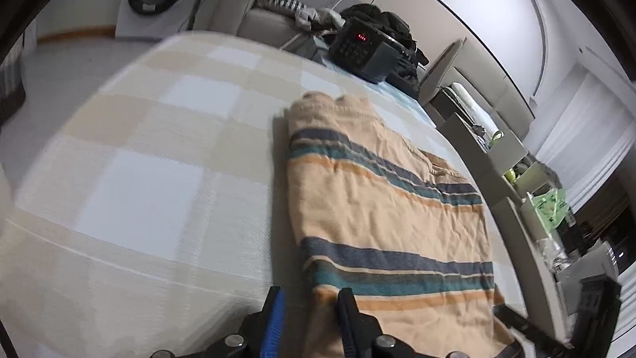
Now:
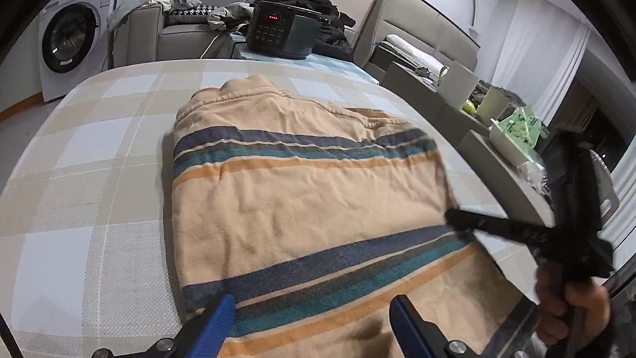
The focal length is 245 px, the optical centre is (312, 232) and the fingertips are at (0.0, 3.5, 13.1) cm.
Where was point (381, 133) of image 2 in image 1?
[441, 180]
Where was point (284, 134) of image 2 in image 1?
[376, 156]
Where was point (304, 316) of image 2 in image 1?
[379, 294]
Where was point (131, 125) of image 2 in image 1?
[241, 94]
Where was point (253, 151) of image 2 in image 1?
[358, 160]
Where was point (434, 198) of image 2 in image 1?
[472, 243]
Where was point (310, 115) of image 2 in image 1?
[396, 147]
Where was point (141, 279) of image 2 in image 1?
[247, 228]
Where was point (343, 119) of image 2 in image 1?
[416, 159]
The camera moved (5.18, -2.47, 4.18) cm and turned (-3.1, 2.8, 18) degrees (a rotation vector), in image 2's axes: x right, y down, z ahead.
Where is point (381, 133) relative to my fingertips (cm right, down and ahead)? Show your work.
In image 1: (441, 180)
Lens distortion: too large to triangulate
Depth ≈ 26.1 cm
Right of the camera ≈ 8.1 cm
Down from the camera ≈ -11.5 cm
Offset = (right, down, depth) - fingertips = (8.1, -11.5, 26.1) - (0.0, 3.5, 13.1) = (8.1, -15.0, 13.0) cm
If I closed now, would that point be between the fingertips? no
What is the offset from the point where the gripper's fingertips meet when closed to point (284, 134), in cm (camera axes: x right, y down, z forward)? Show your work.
In image 1: (376, 156)
Lens distortion: too large to triangulate
Depth ≈ 19.8 cm
Right of the camera ≈ -2.4 cm
Down from the camera ≈ -8.3 cm
Offset = (right, down, depth) - fingertips = (-2.4, -8.3, 19.8) - (0.0, 3.5, 13.1) = (-2.4, -11.8, 6.7) cm
If I closed now, would that point be between the fingertips? no
